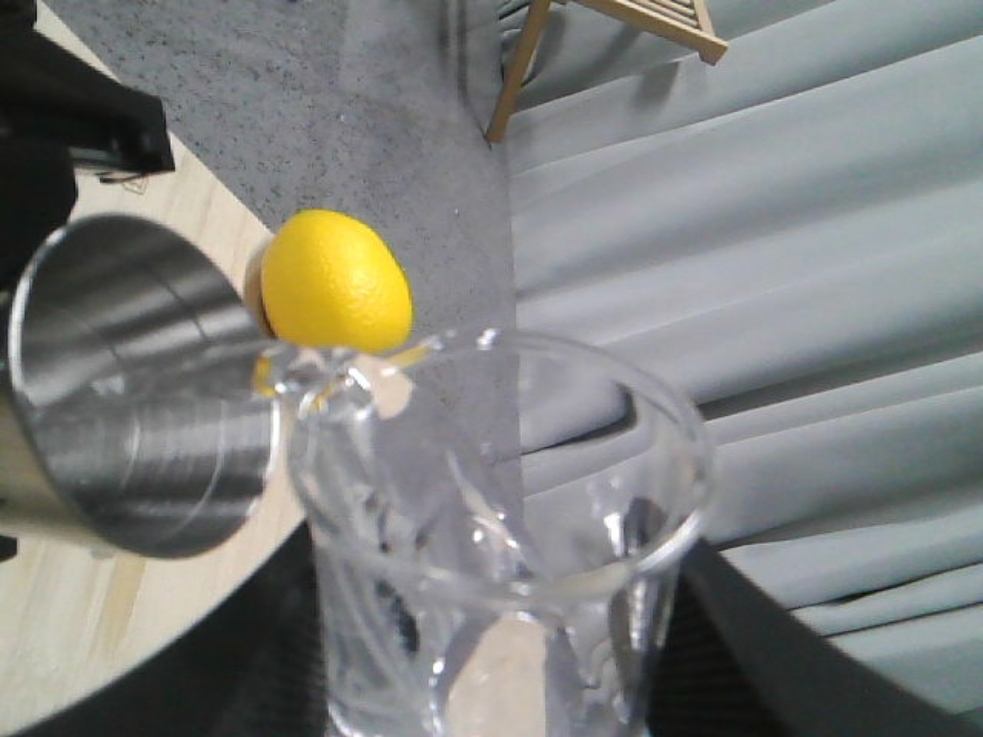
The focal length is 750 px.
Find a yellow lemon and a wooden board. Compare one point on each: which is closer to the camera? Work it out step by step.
Yellow lemon: at (332, 280), depth ≈ 33.1 cm
Wooden board: at (83, 618), depth ≈ 23.7 cm
Depths: 23.7 < 33.1
Closer to the camera: wooden board
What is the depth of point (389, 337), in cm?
34.7
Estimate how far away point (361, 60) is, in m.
0.602
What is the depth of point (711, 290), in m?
0.738
